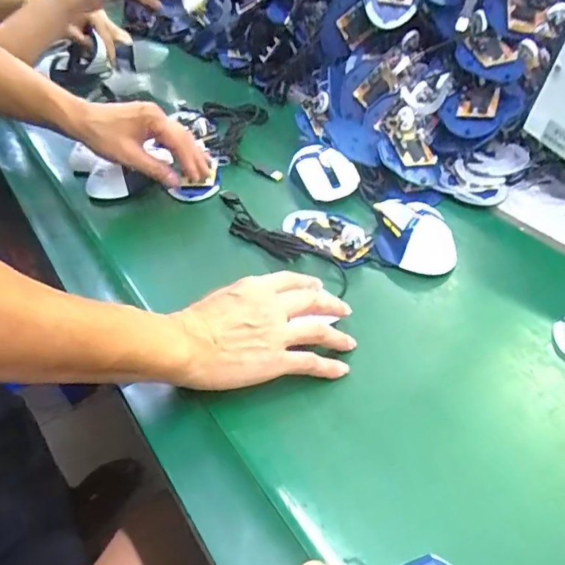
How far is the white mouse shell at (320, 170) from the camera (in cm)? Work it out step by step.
Endpoints: (300, 149), (348, 197)
Real size ≈ 8.4 cm
Size in the image = sqrt((348 - 300)^2 + (197 - 149)^2) = 68 px
Focal length ≈ 530 px
Distance from the camera = focal length * real size / size in the image = 530 * 8.4 / 68 = 65.5 cm
